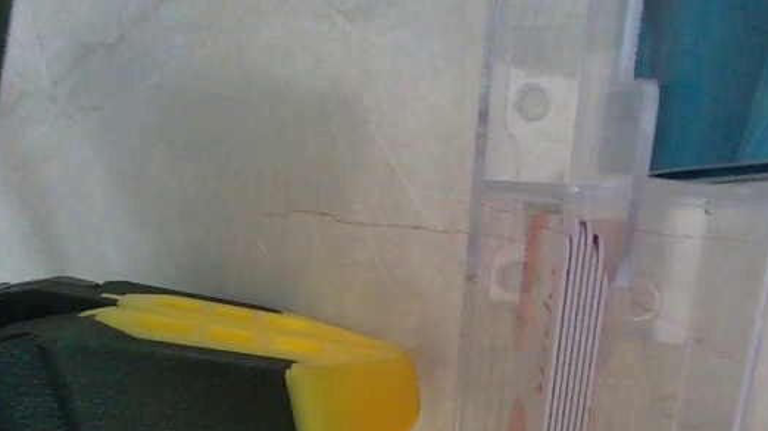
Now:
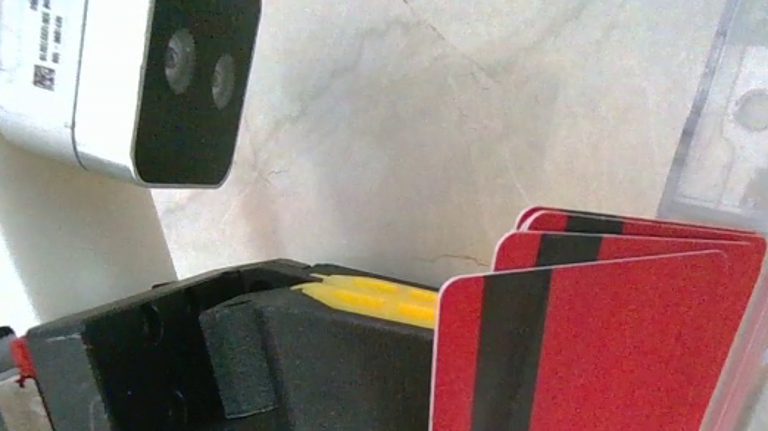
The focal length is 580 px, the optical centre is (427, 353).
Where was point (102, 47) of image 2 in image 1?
out of view
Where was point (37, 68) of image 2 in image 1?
out of view
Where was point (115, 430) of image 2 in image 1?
out of view
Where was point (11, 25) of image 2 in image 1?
out of view
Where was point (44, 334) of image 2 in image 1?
out of view
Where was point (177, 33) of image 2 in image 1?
out of view
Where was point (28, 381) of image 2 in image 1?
out of view
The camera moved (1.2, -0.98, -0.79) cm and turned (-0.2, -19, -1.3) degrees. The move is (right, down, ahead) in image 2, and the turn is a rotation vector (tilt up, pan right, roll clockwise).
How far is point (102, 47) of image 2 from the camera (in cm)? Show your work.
In image 1: out of view, so can't triangulate
Depth ≈ 8.5 cm
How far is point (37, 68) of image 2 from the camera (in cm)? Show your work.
In image 1: out of view, so can't triangulate
Depth ≈ 8.7 cm
